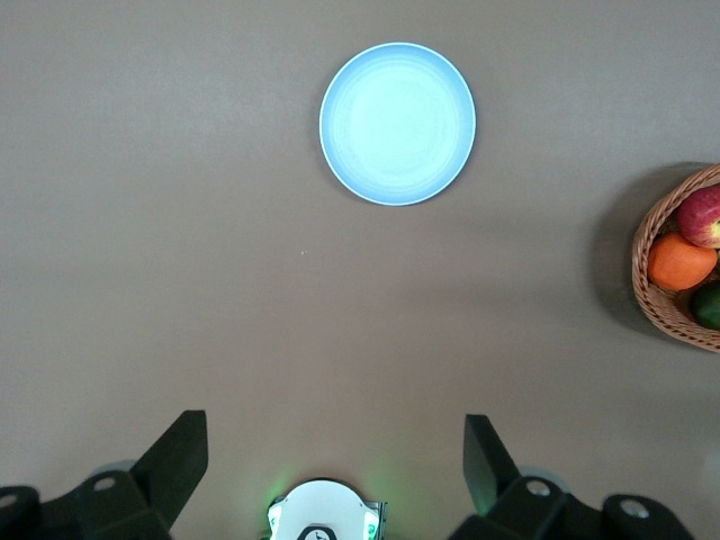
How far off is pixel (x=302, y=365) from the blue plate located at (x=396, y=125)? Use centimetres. The distance is about 37.7 centimetres.
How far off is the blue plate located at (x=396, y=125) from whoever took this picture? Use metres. About 0.570 metres.
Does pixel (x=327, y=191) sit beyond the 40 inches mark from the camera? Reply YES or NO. NO
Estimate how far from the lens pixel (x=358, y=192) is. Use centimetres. Somewhere near 58.2 centimetres.
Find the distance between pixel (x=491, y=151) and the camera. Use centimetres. Close to 58.2 centimetres.
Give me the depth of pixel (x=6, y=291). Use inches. Looks like 25.8 inches.
